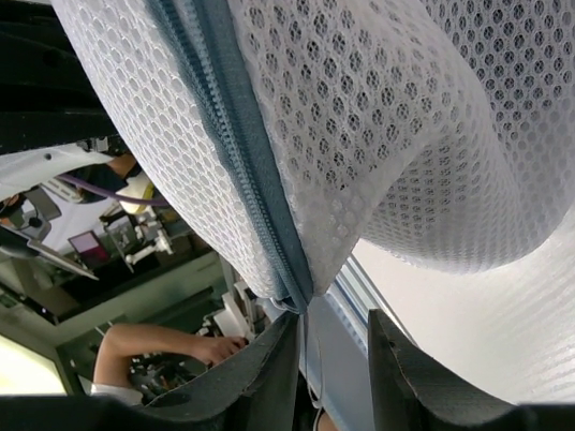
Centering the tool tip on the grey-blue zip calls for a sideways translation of 0.8 inches to the left.
